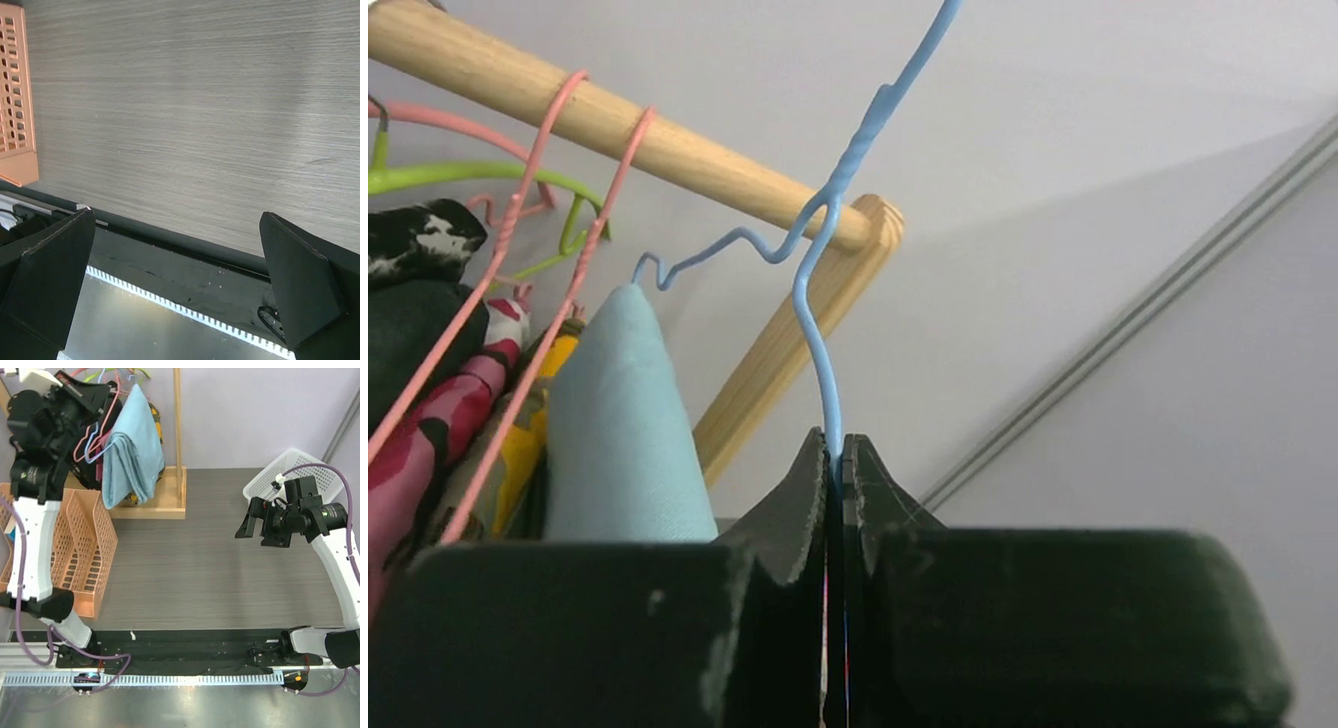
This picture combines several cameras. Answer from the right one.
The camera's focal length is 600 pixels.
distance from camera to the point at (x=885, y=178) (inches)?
I'd say 22.1 in.
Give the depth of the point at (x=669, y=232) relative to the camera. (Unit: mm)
The camera is 522 mm from the point at (x=669, y=232).
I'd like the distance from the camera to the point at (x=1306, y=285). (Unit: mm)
It's 741 mm away.
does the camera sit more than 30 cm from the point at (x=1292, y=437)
yes
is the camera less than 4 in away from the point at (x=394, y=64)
no
